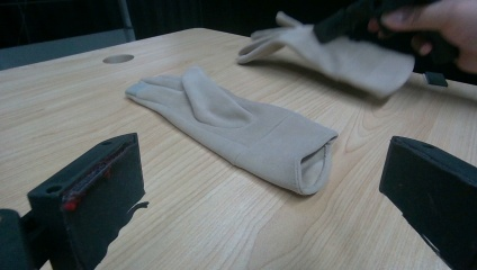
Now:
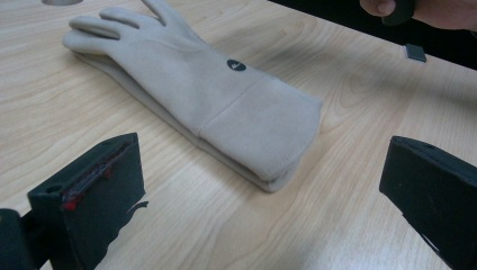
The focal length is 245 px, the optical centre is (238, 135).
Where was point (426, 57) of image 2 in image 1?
[448, 82]
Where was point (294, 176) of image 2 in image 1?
[323, 188]
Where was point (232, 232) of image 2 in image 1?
[268, 236]
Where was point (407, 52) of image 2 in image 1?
[427, 79]
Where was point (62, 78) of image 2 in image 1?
[120, 116]
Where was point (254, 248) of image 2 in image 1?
[290, 249]
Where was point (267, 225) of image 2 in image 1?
[300, 230]
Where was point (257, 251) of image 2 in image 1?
[292, 252]
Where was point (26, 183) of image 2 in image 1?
hidden
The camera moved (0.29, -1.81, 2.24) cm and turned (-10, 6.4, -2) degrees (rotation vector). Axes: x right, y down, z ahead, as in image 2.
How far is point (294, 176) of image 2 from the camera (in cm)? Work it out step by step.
Same point in image 1: (323, 188)
Lens distortion: small
Corrected for the turn = (323, 188) rotated by (10, -6.4, 2) degrees = (291, 146)
Parallax in y = 146 - 176 = -30 px
Pixels from centre = 146 - 135 = 11 px
Depth = (focal length * move down - pixels from centre * move ahead) / parallax = (245 * (-1.81) - 11 * 2.24) / (-30) = (-443.45 - 24.64) / (-30) = -468.09 / (-30) = 15.6 cm
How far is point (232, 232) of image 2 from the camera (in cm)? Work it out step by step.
Same point in image 1: (268, 236)
Lens distortion: small
Corrected for the turn = (268, 236) rotated by (10, -6.4, 2) degrees = (237, 189)
Parallax in y = 189 - 232 = -43 px
Pixels from centre = 189 - 135 = 54 px
Depth = (focal length * move down - pixels from centre * move ahead) / parallax = (245 * (-1.81) - 54 * 2.24) / (-43) = (-443.45 - 120.96) / (-43) = -564.41 / (-43) = 13.1 cm
